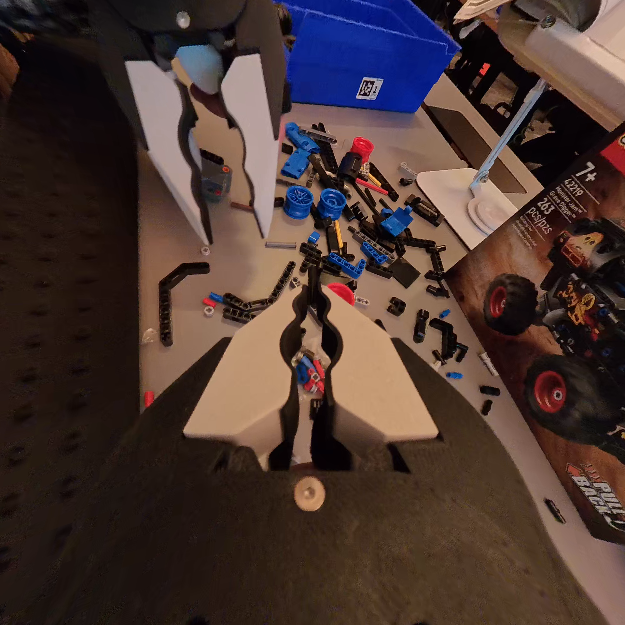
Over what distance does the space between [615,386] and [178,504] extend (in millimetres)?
280

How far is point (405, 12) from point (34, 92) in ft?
1.974

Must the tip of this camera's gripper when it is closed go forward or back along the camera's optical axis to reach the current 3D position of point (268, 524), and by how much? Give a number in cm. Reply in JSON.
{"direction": "back", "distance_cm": 10.7}

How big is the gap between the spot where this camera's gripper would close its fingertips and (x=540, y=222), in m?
0.208

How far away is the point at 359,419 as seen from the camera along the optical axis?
67 mm

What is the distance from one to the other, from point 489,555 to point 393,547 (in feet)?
0.050

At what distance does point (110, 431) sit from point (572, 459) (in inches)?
13.54

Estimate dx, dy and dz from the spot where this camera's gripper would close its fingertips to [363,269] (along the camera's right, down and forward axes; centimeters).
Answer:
(5.3, -3.0, 12.4)

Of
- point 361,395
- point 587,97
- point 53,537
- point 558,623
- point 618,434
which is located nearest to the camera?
point 558,623

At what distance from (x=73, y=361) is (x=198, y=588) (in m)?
0.178

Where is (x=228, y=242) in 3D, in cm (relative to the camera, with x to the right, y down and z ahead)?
(-8.2, -6.8, 25.6)

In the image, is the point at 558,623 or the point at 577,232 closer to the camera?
the point at 558,623

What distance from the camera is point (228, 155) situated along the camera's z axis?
12.34 inches

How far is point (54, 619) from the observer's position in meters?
0.037

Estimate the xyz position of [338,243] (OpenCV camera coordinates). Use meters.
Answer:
(0.029, -0.076, 0.290)

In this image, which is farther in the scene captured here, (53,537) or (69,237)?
(69,237)

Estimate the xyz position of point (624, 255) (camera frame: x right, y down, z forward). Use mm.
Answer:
(209, -38, 176)

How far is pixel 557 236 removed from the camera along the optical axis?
0.208 metres

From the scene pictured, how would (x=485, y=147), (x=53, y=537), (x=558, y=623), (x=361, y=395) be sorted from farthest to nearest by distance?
1. (x=485, y=147)
2. (x=53, y=537)
3. (x=361, y=395)
4. (x=558, y=623)

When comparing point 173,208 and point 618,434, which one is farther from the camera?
point 173,208

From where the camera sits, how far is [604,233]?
0.601 ft

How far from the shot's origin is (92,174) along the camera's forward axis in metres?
0.227

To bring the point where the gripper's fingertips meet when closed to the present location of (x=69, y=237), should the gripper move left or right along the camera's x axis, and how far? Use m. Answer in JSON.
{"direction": "left", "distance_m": 0.182}

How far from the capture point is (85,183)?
0.723ft

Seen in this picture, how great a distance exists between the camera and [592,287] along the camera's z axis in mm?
192

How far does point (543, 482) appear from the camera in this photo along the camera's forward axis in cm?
22.5

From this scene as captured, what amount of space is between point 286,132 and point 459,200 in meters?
0.271
